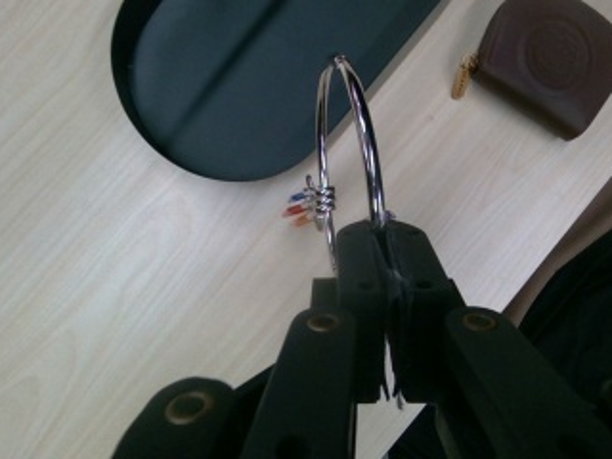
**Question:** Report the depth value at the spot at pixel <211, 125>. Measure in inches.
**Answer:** 11.9 inches

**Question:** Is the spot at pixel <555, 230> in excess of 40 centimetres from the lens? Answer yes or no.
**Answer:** No

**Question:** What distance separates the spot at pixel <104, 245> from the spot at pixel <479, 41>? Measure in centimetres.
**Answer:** 31.9 centimetres

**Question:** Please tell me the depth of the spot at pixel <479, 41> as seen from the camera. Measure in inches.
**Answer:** 12.2 inches

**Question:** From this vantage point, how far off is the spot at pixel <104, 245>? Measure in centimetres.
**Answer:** 30.7 centimetres

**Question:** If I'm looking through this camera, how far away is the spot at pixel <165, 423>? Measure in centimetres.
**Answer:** 5.4 centimetres

